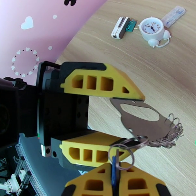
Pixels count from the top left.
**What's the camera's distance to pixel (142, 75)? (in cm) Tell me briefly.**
About 40.1 cm.

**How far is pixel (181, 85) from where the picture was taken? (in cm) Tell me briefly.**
Depth: 32.9 cm.

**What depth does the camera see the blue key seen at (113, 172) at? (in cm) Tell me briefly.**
Maybe 7.1 cm.

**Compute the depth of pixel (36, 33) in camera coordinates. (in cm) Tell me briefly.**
Somewhere near 56.3 cm.

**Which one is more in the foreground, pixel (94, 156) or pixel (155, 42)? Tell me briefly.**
Pixel (94, 156) sits closer.

